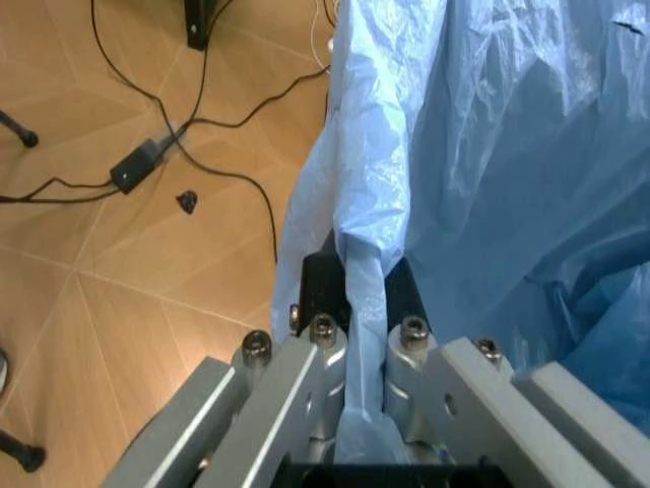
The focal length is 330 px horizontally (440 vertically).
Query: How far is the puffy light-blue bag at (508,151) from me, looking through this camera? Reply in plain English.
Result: The camera sees the puffy light-blue bag at (508,151) at a depth of 18.5 cm.
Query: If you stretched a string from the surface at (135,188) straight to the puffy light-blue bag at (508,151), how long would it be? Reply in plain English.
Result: The estimated distance from the puffy light-blue bag at (508,151) to the surface at (135,188) is 91.4 cm.
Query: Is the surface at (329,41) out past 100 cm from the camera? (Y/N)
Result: Y.
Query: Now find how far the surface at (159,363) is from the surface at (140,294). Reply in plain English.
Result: The actual distance between the surface at (140,294) and the surface at (159,363) is close to 13.7 cm.
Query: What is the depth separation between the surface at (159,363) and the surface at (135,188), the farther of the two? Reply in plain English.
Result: The additional distance from the camera to the surface at (135,188), beyond the surface at (159,363), is 13.8 cm.
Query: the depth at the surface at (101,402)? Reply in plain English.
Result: From where the picture was taken, the surface at (101,402) is about 67.6 cm away.
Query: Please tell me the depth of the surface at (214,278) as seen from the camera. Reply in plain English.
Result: The picture puts the surface at (214,278) at a depth of 82.8 cm.
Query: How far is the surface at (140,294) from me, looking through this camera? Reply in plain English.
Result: The distance from the camera to the surface at (140,294) is 77.2 cm.
